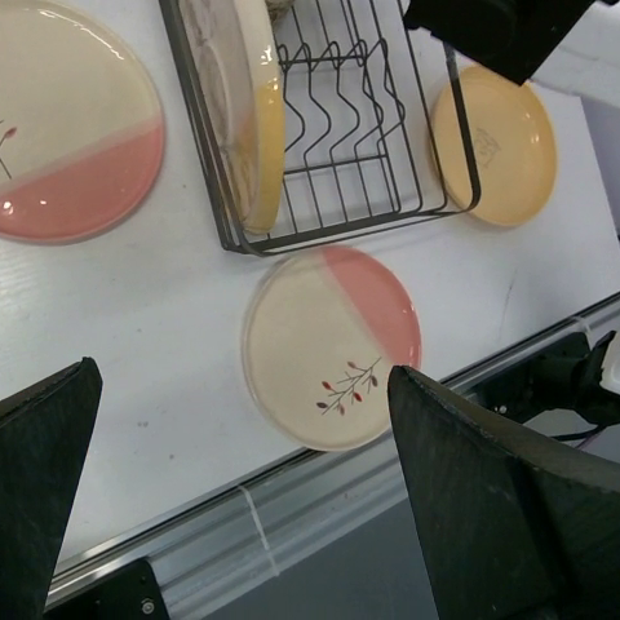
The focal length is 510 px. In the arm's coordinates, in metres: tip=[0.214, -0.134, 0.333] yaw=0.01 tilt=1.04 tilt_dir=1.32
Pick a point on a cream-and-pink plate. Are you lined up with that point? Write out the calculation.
Cream-and-pink plate: at (27, 110)
Going straight down, the gripper lands at: (111, 365)
Error right in the picture ≈ -0.080 m
Error up in the picture ≈ 0.216 m
Picture right, in the arm's axes = (cos(yaw), sin(yaw)) = (cos(0.01), sin(0.01)) = (1.000, 0.010)
Picture up, in the arm's axes = (-sin(yaw), cos(yaw)) = (-0.010, 1.000)
Move = error right × picture right + error up × picture up = -0.080 × (1.000, 0.010) + 0.216 × (-0.010, 1.000) = (-0.082, 0.215) m
Target = tip + move = (0.214, -0.134) + (-0.082, 0.215) = (0.132, 0.081) m
Length of the move = √((-0.082)² + 0.215²) = 0.230 m
Lined up (within 0.02 m)? 0.230 ≥ 0.02, so no
